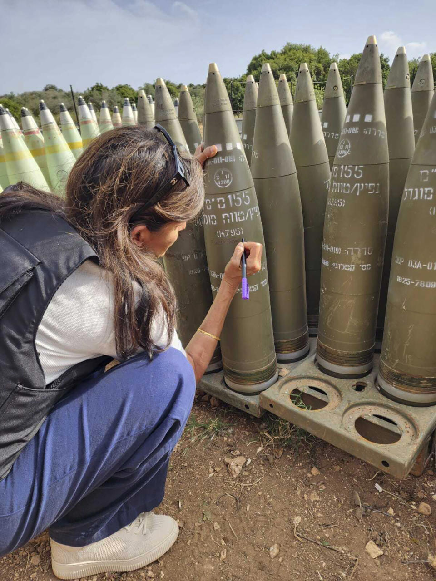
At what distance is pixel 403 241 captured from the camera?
1.70 meters

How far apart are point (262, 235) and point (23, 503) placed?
1.49 m

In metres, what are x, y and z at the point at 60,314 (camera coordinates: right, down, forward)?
(-0.42, 0.06, 1.05)

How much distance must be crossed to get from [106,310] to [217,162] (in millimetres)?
1056

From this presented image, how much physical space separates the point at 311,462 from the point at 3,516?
1337 mm

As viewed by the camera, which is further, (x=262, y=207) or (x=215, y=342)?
(x=262, y=207)

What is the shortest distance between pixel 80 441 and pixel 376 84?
187 centimetres

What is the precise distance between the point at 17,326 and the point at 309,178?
1941mm

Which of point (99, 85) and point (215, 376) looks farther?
point (99, 85)

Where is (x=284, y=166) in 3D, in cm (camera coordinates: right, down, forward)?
(36, -67, 209)

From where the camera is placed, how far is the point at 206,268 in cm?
234

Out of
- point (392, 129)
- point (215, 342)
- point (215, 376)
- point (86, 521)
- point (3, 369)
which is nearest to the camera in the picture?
point (3, 369)

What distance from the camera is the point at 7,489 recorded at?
43.1 inches

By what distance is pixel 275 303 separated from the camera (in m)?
2.33

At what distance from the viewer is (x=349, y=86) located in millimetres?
17828

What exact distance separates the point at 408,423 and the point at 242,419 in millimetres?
876

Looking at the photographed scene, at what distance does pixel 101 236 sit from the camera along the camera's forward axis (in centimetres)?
114

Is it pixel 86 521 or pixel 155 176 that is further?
pixel 86 521

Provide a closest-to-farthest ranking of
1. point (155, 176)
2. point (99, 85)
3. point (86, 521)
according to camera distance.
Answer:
point (155, 176) → point (86, 521) → point (99, 85)

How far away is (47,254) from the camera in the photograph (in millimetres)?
1015

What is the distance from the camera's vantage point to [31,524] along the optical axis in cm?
115

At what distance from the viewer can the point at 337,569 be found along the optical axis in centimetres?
143

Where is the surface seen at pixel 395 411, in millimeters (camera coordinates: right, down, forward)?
(851, 582, 1866)
